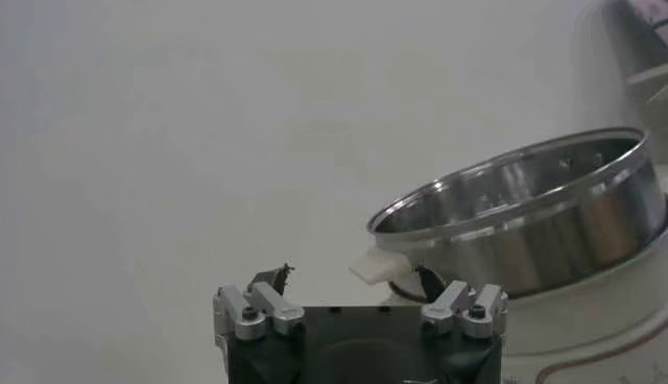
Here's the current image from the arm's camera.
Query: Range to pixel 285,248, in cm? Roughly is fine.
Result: Pixel 285,248 sits about 69 cm away.
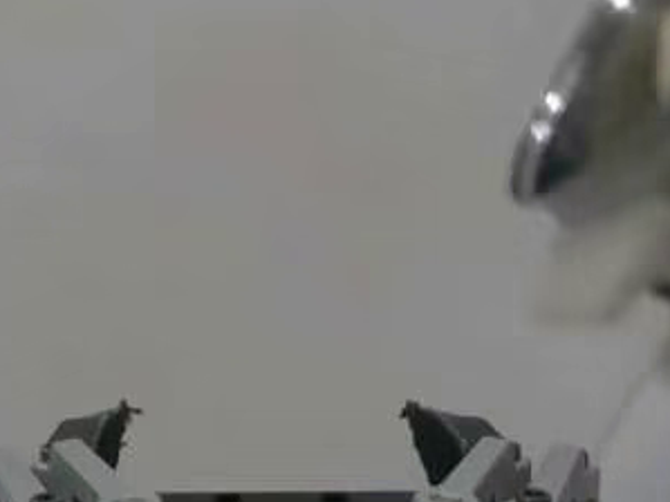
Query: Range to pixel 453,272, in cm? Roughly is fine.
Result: Pixel 453,272 sits about 65 cm away.
